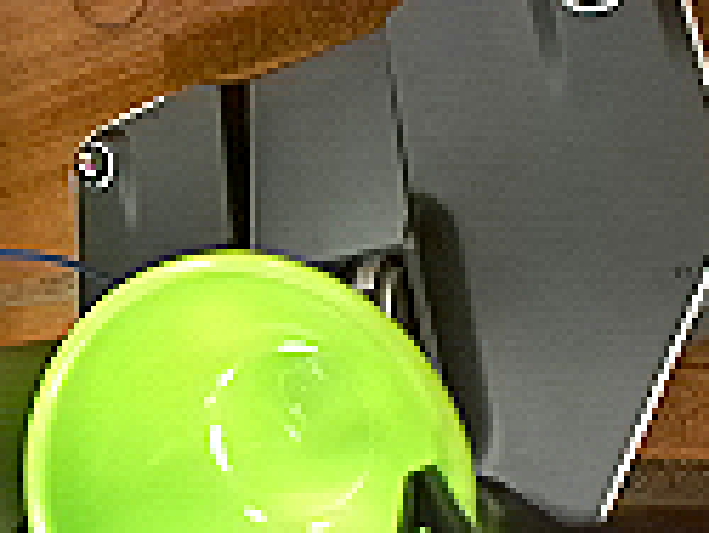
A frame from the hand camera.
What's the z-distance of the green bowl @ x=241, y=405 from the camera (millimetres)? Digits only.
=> 162
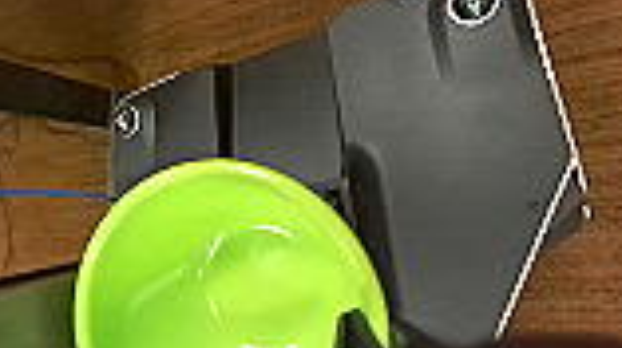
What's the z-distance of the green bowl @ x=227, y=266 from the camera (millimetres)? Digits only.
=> 172
